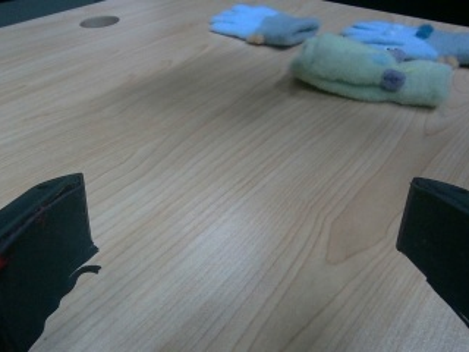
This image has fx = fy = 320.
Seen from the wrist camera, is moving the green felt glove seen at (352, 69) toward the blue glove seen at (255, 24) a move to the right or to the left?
left
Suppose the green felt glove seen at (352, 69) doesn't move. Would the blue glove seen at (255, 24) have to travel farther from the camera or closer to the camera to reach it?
closer
